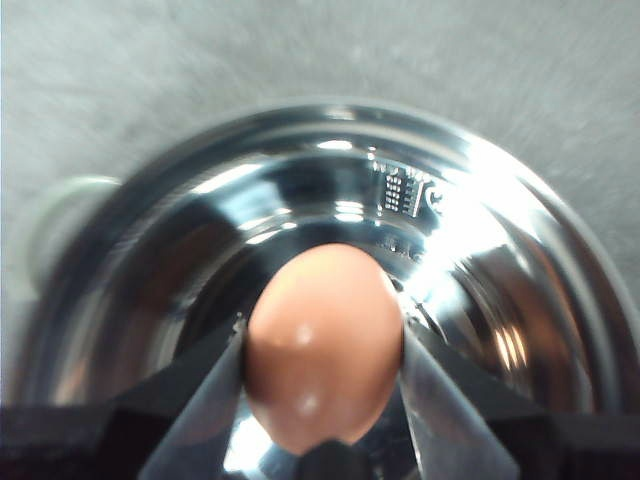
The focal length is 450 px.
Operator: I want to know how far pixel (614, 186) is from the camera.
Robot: 12.1 in
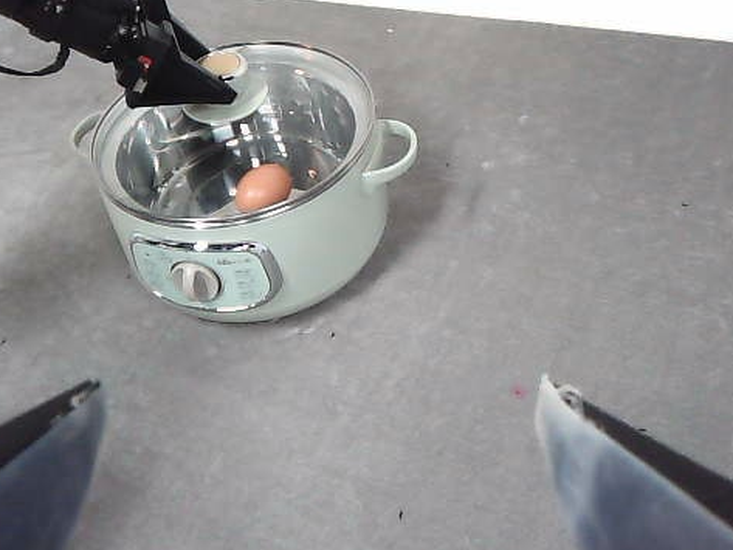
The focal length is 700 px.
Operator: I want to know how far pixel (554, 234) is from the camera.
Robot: 25.1 in
